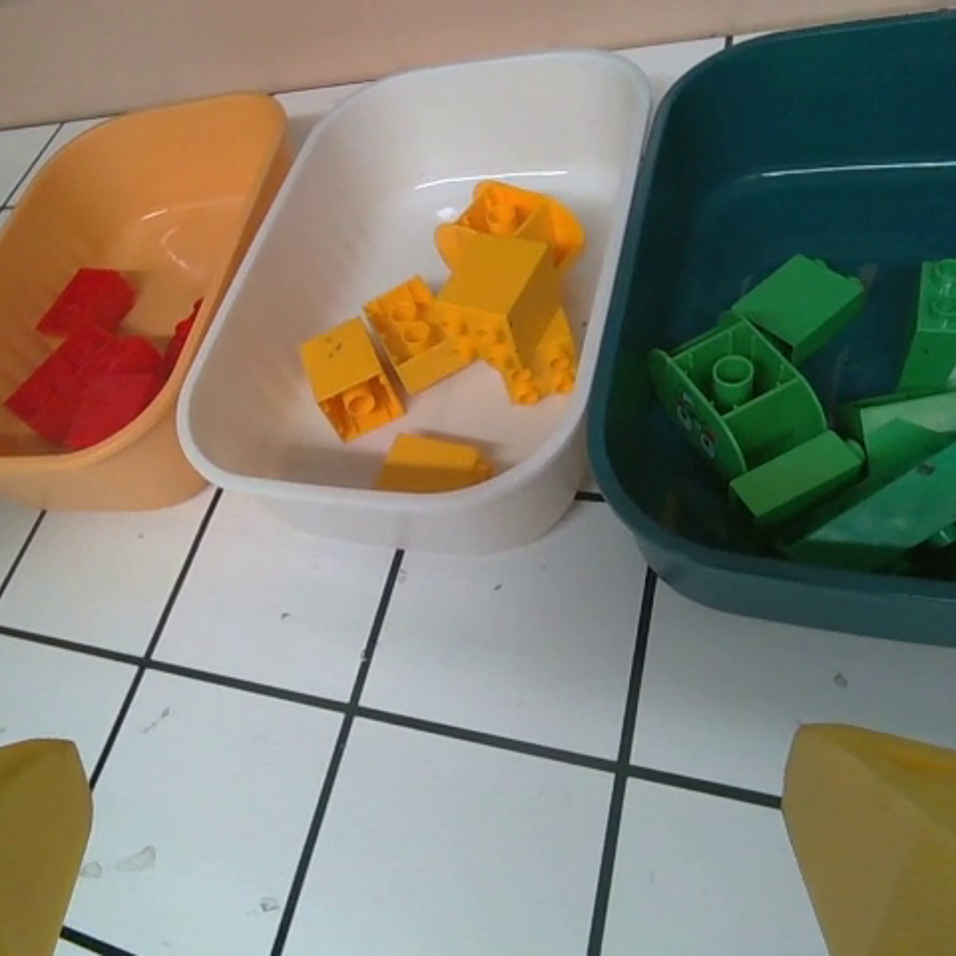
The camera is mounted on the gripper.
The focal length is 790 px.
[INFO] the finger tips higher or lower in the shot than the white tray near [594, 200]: Lower.
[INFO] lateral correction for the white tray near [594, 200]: Right 8cm.
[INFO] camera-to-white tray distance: 38cm.
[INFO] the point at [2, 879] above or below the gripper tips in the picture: Below.
